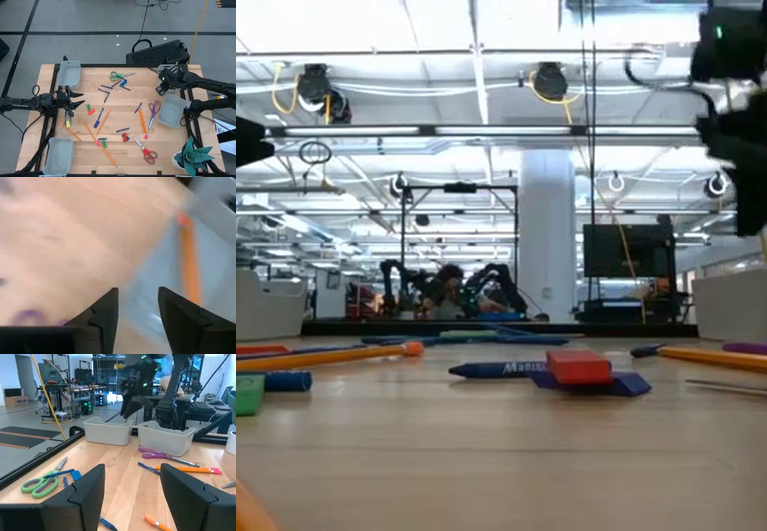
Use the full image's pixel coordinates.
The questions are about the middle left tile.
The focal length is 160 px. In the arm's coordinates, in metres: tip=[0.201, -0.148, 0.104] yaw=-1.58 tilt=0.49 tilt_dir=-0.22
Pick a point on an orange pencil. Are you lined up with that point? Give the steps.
Orange pencil: at (188, 261)
Spot straight below the gripper: (121, 288)
Error right in the picture ≈ 0.105 m
Error up in the picture ≈ 0.043 m
Picture right, in the arm's axes = (cos(yaw), sin(yaw)) = (cos(-1.58), sin(-1.58)) = (-0.009, -1.000)
Picture up, in the arm's axes = (-sin(yaw), cos(yaw)) = (1.000, -0.009)
Move = error right × picture right + error up × picture up = 0.105 × (-0.009, -1.000) + 0.043 × (1.000, -0.009) = (0.042, -0.105) m
Target = tip + move = (0.201, -0.148) + (0.042, -0.105) = (0.243, -0.253) m
Distance to move = √(0.042² + (-0.105)²) = 0.113 m
Lined up (within 0.02 m)? 0.113 ≥ 0.02, so no
